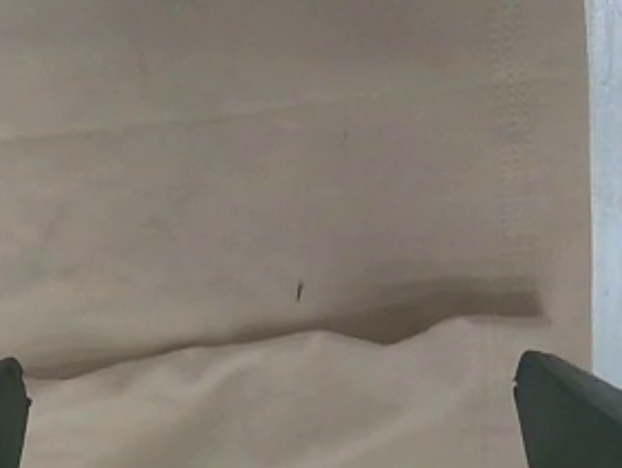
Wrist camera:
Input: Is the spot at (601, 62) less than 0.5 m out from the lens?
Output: yes
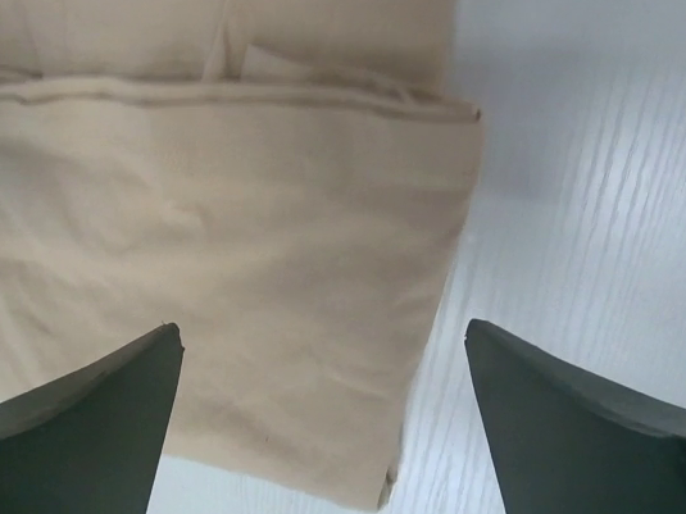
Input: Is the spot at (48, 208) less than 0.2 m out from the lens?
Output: no
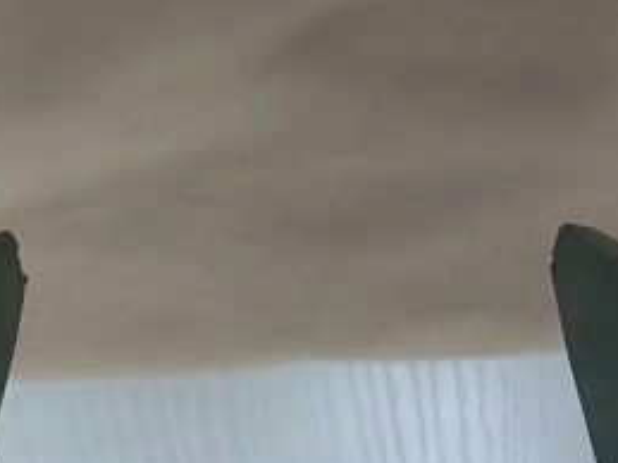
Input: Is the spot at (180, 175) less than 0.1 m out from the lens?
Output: no
